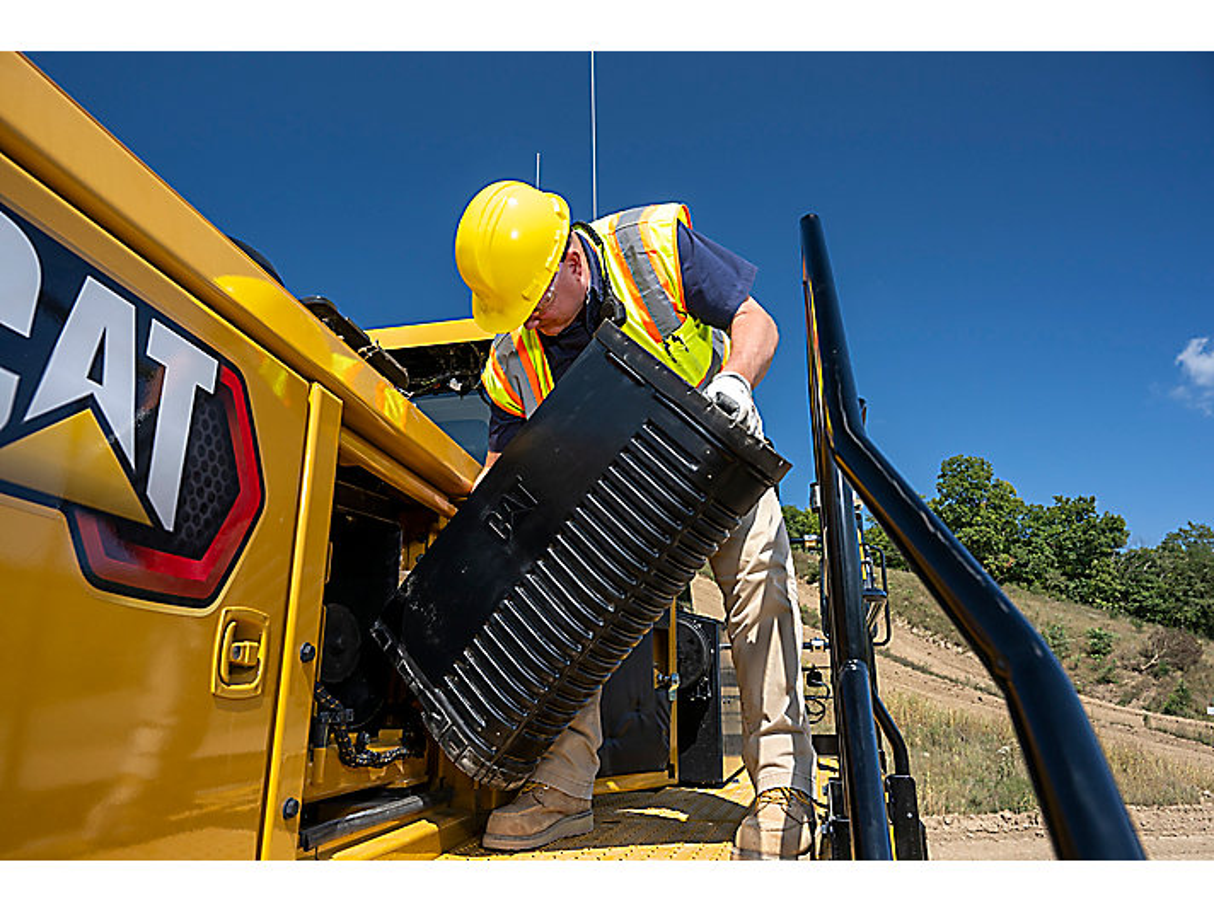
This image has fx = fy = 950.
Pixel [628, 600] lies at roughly 5.3 ft from the camera.
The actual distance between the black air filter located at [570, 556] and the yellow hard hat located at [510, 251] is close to 2.2 ft.
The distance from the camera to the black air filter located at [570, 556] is 5.3 ft.
